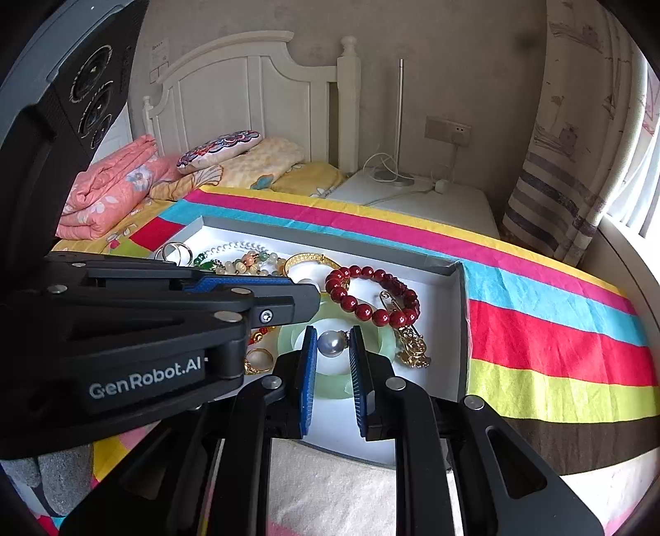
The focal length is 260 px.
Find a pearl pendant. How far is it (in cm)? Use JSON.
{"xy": [333, 343], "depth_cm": 11.5}
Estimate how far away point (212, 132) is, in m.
1.118
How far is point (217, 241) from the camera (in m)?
0.277
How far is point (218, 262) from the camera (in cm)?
24.1
